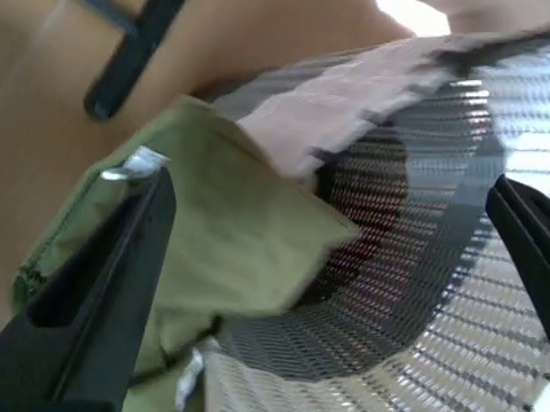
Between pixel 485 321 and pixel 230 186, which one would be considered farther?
pixel 485 321

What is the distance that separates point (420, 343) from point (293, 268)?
1.142 ft

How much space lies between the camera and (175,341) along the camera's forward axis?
21.0 cm

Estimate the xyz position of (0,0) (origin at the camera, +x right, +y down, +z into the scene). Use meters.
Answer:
(-0.303, -0.228, 0.496)

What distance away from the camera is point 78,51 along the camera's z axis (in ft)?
1.79

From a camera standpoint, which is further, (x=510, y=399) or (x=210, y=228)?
(x=510, y=399)

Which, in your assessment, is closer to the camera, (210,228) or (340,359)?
(210,228)

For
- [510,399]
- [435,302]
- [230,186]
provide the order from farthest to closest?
[435,302], [510,399], [230,186]

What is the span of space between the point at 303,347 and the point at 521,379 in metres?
0.23

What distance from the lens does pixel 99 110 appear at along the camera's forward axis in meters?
0.57

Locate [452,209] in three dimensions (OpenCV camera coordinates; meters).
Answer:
(0.248, 0.005, 0.586)

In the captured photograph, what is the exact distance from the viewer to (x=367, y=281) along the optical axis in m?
0.62

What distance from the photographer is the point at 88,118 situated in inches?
22.28

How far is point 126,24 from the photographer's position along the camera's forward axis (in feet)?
1.84

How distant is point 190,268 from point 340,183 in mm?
553

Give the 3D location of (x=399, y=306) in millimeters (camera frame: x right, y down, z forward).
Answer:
(162, 131, 550)

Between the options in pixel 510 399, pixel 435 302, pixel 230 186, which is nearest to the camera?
pixel 230 186

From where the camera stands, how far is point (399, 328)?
1.702 feet

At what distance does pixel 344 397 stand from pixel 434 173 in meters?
0.34

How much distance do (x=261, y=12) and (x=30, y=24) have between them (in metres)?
0.30

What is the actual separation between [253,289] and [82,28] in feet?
1.57

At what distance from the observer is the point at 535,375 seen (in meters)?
0.39

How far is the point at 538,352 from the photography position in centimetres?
40.7
